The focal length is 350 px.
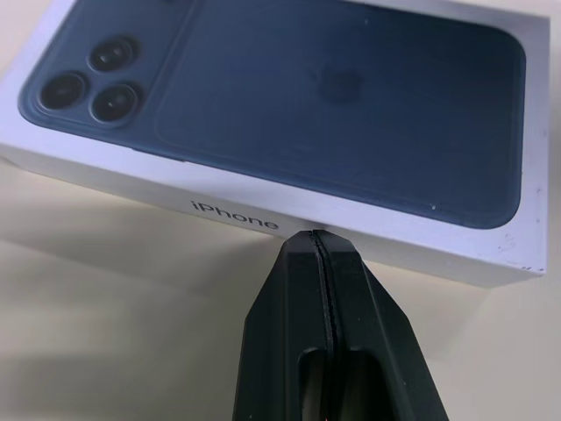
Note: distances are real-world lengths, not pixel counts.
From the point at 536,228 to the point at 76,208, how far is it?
0.137 meters

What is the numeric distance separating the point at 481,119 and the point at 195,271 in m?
0.096

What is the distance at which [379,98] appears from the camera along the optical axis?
100mm

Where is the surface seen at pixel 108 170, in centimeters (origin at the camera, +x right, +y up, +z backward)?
(-4.8, 1.2, -9.6)

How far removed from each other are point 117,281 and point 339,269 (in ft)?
0.241

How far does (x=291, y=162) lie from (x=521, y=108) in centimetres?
6.9

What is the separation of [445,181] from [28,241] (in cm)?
12.9

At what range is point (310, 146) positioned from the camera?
95mm

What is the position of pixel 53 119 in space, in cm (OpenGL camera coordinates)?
(-6.7, 2.7, -10.0)

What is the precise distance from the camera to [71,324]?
0.103 m

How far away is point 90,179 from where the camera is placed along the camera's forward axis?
0.108 metres

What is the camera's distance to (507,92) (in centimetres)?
10.1

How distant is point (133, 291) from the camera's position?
0.106 meters

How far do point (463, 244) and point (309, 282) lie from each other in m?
0.044

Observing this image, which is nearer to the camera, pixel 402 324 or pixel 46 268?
pixel 402 324

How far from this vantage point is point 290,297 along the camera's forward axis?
0.067m

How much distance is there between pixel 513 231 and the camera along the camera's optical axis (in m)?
0.087

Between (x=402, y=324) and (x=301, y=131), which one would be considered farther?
(x=301, y=131)

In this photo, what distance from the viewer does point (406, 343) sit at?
2.38 inches

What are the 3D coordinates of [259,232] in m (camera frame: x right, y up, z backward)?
(-0.007, -0.007, -0.111)
